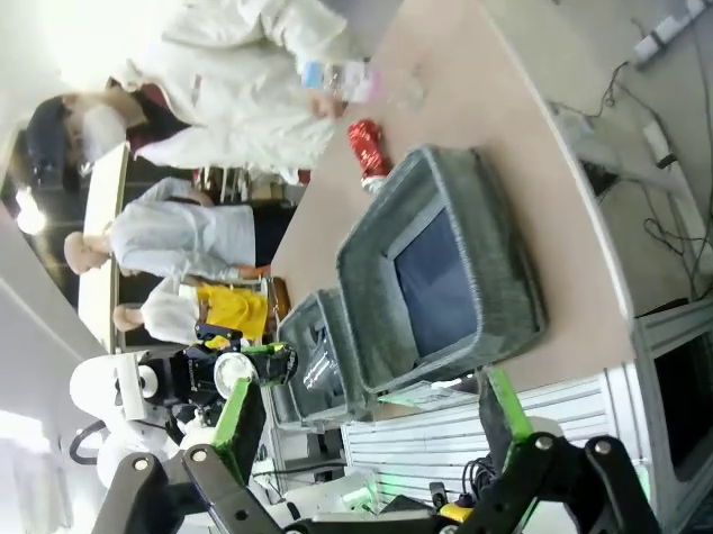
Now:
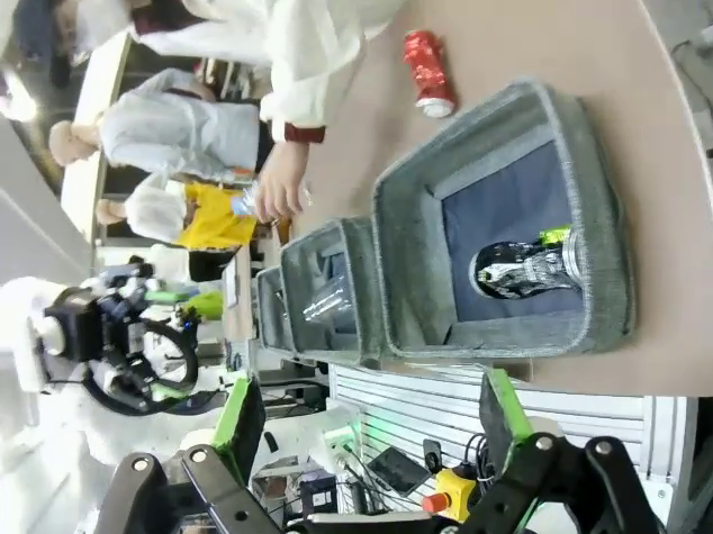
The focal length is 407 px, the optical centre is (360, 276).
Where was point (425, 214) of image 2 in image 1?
[383, 274]
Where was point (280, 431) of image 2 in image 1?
[302, 500]
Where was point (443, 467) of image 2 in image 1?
[448, 503]
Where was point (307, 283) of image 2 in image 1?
[305, 356]
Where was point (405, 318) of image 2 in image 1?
[376, 363]
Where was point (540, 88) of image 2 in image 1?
[426, 150]
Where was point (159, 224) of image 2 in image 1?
[175, 327]
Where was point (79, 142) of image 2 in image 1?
[91, 251]
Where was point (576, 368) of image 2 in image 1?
[511, 371]
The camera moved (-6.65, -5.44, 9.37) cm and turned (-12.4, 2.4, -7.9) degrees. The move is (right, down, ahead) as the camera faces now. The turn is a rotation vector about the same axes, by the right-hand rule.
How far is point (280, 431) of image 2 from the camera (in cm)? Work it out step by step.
Match in image 1: (302, 500)
Lens distortion: too large to triangulate
Depth ~ 101.2 cm
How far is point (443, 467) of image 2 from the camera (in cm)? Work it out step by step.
Match in image 1: (448, 503)
Lens distortion: too large to triangulate
Depth ~ 73.5 cm
